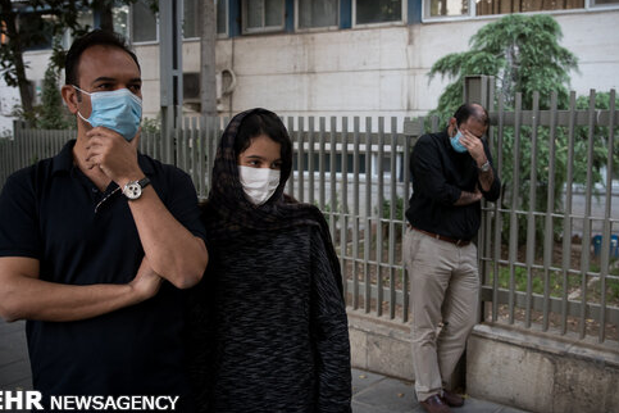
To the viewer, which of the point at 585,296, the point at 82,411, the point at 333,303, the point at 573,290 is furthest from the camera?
the point at 573,290

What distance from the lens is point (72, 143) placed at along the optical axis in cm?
214

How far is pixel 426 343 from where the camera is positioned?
14.8ft

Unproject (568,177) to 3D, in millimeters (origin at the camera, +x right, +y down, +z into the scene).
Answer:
(1794, -199, 4317)

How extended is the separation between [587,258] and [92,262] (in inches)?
134

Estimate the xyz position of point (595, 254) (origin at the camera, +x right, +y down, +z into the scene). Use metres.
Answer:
(4.07, 0.69, 8.87)

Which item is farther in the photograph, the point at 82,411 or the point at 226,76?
the point at 226,76

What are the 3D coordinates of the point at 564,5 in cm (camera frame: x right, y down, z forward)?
(483, -380, 1176)

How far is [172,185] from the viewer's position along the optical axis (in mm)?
2163

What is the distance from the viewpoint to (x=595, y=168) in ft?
28.4

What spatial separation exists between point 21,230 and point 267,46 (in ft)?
45.0

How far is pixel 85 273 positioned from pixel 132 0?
9665mm

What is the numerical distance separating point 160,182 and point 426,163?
8.33 feet

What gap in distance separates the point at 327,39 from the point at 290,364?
12831mm

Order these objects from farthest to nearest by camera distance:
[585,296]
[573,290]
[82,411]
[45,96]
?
[45,96] > [573,290] > [585,296] > [82,411]

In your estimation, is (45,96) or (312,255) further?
(45,96)

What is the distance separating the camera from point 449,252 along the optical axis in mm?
4398

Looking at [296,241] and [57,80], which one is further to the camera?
[57,80]

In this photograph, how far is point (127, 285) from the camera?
6.36ft

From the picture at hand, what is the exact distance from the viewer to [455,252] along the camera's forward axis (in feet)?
14.5

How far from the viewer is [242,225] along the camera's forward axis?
221 cm

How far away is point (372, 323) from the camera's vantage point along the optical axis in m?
5.38

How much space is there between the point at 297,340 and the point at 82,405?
0.71 m
